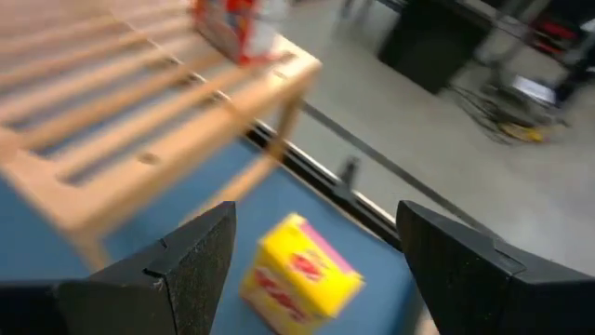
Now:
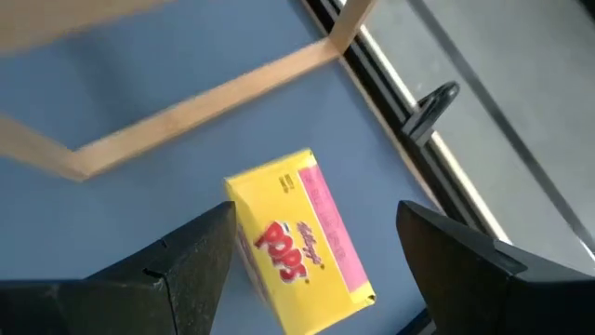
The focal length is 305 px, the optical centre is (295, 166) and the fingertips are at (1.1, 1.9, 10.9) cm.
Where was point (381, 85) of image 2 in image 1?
[312, 172]
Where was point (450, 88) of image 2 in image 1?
[354, 161]
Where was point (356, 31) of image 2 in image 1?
[286, 144]
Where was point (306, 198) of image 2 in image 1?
[306, 237]
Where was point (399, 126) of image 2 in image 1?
[333, 194]
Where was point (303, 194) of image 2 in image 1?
[304, 236]
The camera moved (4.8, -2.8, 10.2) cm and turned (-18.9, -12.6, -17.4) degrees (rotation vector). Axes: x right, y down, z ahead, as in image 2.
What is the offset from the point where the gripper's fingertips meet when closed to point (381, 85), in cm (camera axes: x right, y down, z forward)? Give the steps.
Match in image 1: (312, 172)
Lens distortion: small, but the point shifts too little to triangulate reliably
Depth by eye ≈ 28.7 cm
Right of the camera = (x − centre x) × depth ÷ focal length = (381 − 295) × 28.7 ÷ 305 = 8.1 cm
Down from the camera = (y − centre y) × depth ÷ focal length = (85 − 166) × 28.7 ÷ 305 = -7.6 cm
From the fingertips = (right, down, depth) − fingertips = (8.1, -7.6, 28.7) − (1.1, 1.9, 10.9) = (7.0, -9.5, 17.8) cm
If I closed now, would that point be between the fingertips? no
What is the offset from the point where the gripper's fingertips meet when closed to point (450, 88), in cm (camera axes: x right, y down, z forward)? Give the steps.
Match in image 1: (354, 161)
Lens distortion: small
Corrected for the turn = (354, 161) rotated by (18.9, 12.6, 17.4) degrees = (448, 85)
Disparity in y = 85 − 88 = -3 px, too small to triangulate
Depth by eye ≈ 25.7 cm
Right of the camera = (x − centre x) × depth ÷ focal length = (450 − 295) × 25.7 ÷ 305 = 13.1 cm
Down from the camera = (y − centre y) × depth ÷ focal length = (88 − 166) × 25.7 ÷ 305 = -6.6 cm
From the fingertips = (right, down, depth) − fingertips = (13.1, -6.6, 25.7) − (1.1, 1.9, 10.9) = (12.0, -8.5, 14.8) cm
If I closed now, would that point be between the fingertips? no
